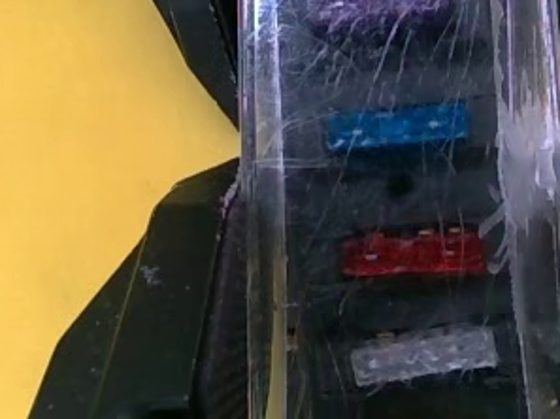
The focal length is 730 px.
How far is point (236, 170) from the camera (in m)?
0.091
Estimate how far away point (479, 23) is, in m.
0.095
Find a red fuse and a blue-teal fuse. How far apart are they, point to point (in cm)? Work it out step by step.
Red fuse: at (434, 253), depth ≈ 9.2 cm
Blue-teal fuse: at (355, 131), depth ≈ 9.4 cm
Difference in the image plane ≈ 1.8 cm
Depth difference = 9.4 - 9.2 = 0.2 cm
Total distance = sqrt(difference in the image plane^2 + depth difference^2) = sqrt(1.8^2 + 0.2^2) = 1.8 cm
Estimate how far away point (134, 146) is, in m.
0.136
